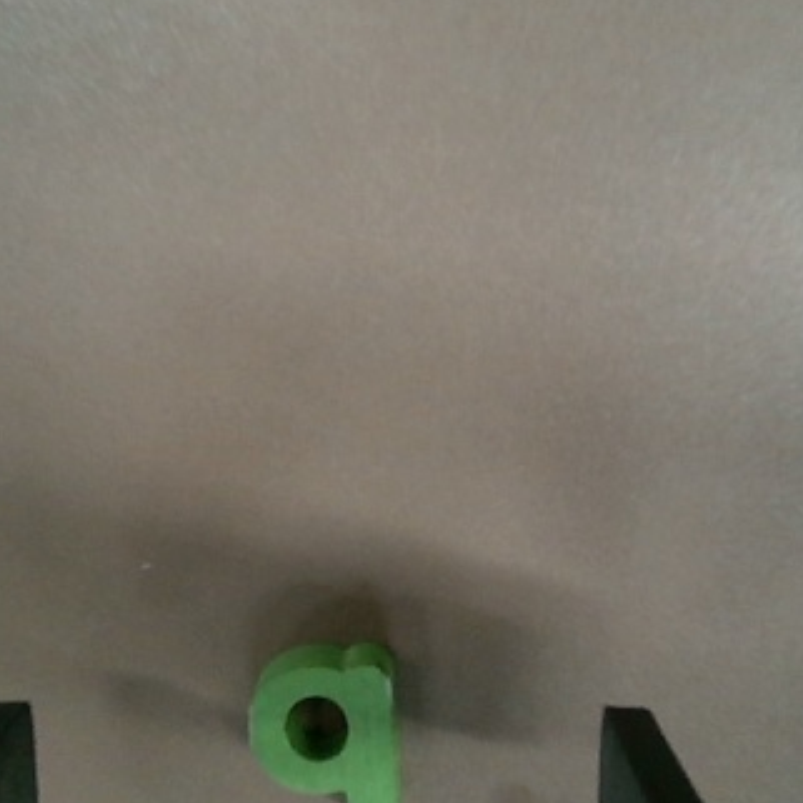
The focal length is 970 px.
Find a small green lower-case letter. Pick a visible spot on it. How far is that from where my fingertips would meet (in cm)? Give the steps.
Where the fingertips would meet: at (317, 762), depth ≈ 16.4 cm
Small green lower-case letter: at (323, 721), depth ≈ 16.7 cm
Forward = object depth − fingertip depth = 16.7 − 16.4 = 0.3 cm
Right of the fingertips ≈ 0.1 cm
Down from the fingertips ≈ -0.6 cm
Total distance = √(forward² + right² + down²) = √(0.3² + 0.1² + (-0.6)²) = 0.7 cm
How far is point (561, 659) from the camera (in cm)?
16.3
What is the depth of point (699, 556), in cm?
15.9
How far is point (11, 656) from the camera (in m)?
0.165
